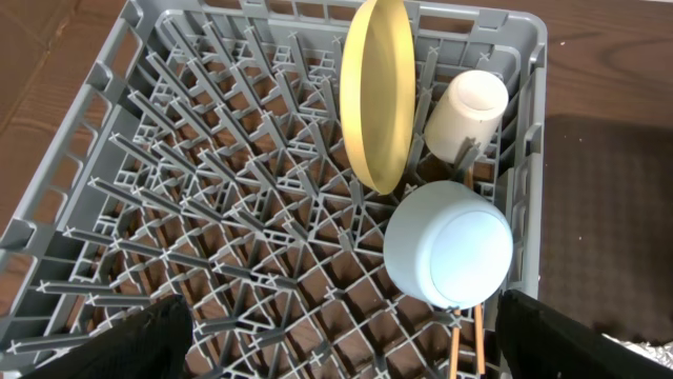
Q1. Can you measure the spot at pixel <146, 123> to the spot at <448, 242>?
A1. 416mm

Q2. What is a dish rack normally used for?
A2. It is used for holding washed dishes while they drain and dry.

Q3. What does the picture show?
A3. A grey dish rack on a brown surface holds a yellow dish, a pale cup and a pale blue bowl-like dish, with the dark gripper tips at the bottom edge.

Q4. please estimate depth for the spot at <448, 242>
A4. 274mm

Q5. Do you think the spot at pixel <264, 340> or the spot at pixel <611, 353> is closer to the camera?
A5. the spot at pixel <611, 353>

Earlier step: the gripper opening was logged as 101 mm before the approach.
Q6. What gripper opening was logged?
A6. 101 mm

Q7. i need the depth for the spot at pixel <146, 123>
A7. 459mm

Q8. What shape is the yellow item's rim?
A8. The yellow item's rim is round, though it looks like a narrow oval from this angle.

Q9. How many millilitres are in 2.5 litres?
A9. 2,500 millilitres

